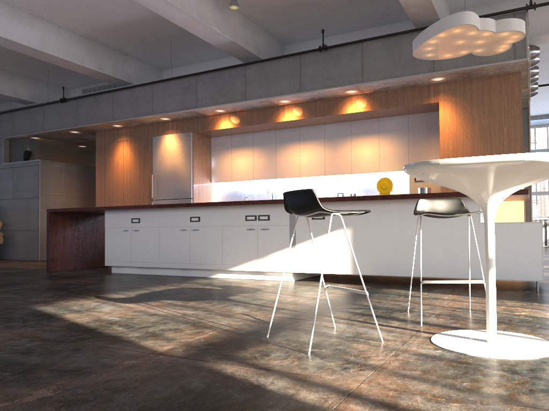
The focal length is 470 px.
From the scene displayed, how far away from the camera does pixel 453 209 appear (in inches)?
133

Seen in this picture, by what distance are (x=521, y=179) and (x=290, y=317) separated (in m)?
1.76

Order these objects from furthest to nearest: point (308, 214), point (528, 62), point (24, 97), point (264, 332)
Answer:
1. point (24, 97)
2. point (528, 62)
3. point (264, 332)
4. point (308, 214)

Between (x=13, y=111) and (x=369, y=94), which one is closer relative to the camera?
(x=369, y=94)

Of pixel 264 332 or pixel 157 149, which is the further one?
pixel 157 149

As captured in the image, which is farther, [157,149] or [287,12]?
[157,149]

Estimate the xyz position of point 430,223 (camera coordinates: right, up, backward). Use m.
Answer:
(1.39, -0.08, -4.84)

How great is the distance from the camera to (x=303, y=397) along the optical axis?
5.69 feet

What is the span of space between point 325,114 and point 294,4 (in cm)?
171

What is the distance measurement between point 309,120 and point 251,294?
4214 millimetres

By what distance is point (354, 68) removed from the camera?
695cm

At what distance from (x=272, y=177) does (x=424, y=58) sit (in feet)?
12.4

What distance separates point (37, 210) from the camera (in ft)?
33.0

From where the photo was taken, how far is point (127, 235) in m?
6.70

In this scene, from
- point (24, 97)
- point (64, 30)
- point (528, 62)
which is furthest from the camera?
point (24, 97)

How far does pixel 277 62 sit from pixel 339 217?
3.42 meters

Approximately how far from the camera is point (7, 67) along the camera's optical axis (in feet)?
31.8

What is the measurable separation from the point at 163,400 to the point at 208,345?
80cm

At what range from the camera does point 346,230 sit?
2519 mm

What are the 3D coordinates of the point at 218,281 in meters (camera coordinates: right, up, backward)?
(-0.91, -0.78, -5.67)

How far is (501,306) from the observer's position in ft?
12.0

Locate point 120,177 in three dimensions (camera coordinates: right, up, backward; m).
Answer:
(-3.56, 0.77, -9.68)

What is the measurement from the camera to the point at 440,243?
4.79 m
